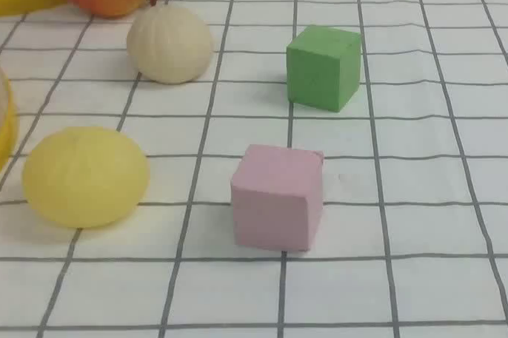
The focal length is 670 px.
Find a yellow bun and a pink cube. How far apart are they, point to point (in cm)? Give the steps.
Yellow bun: pixel (86, 173), depth ≈ 29.4 cm
Pink cube: pixel (277, 178), depth ≈ 29.1 cm
Difference across the image ≈ 8.3 cm
Depth difference = 29.4 − 29.1 = 0.3 cm
Distance = √(difference across the image² + depth difference²) = √(8.3² + 0.3²) = 8.3 cm
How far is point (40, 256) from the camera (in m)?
0.303
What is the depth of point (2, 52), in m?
0.439
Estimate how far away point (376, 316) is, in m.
0.280
